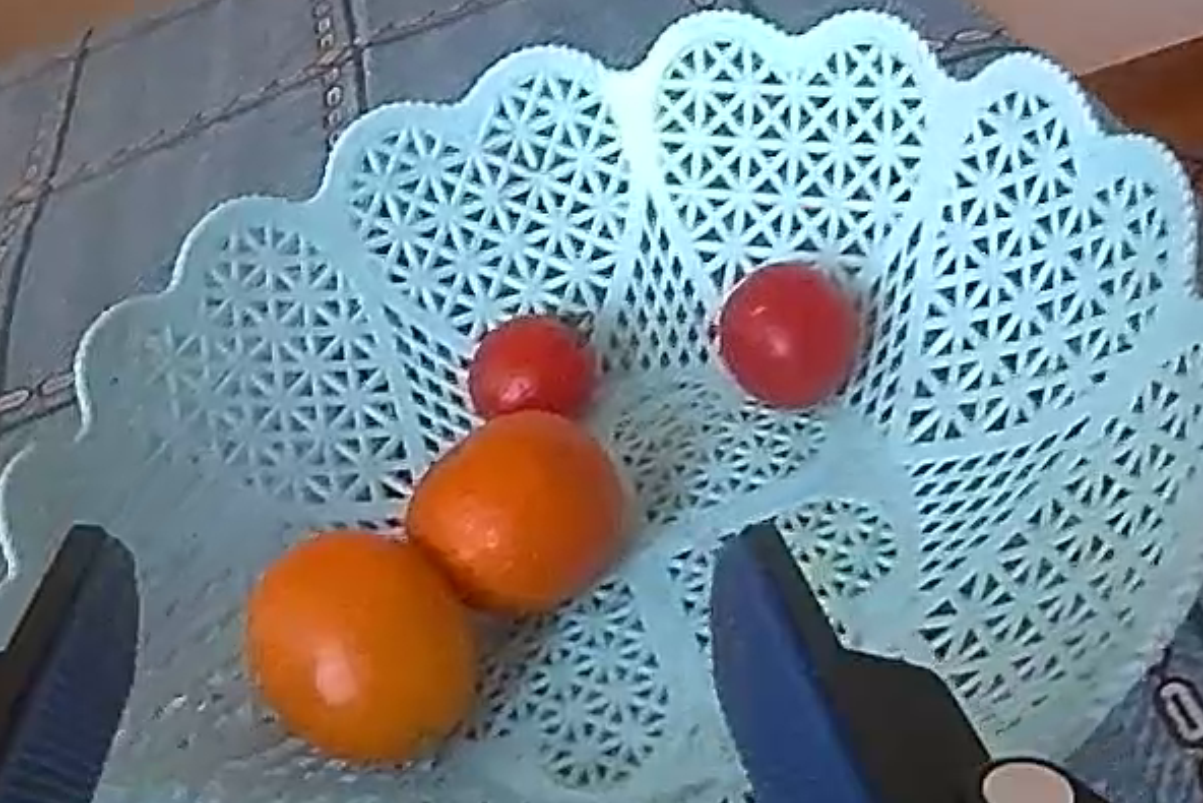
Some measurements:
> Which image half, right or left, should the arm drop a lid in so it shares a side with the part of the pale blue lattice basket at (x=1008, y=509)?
right
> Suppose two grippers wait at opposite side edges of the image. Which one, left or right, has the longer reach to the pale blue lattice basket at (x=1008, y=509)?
left
